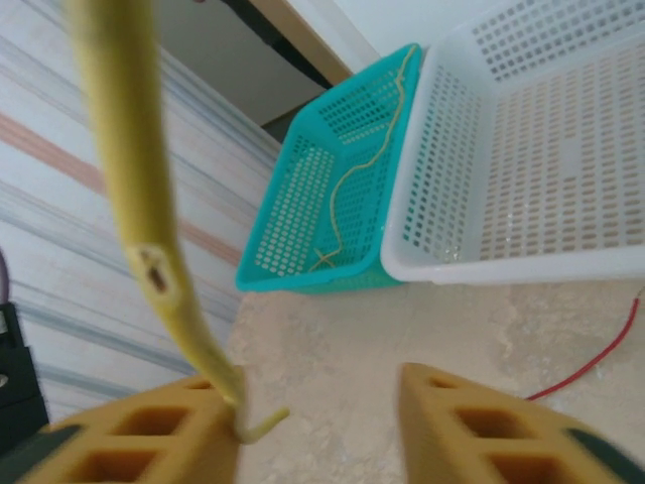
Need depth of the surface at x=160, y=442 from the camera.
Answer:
6.1 cm
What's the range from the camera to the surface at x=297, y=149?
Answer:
67.9 cm
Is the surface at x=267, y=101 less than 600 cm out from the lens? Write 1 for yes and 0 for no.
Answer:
1
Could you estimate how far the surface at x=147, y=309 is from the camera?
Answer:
68.9 cm
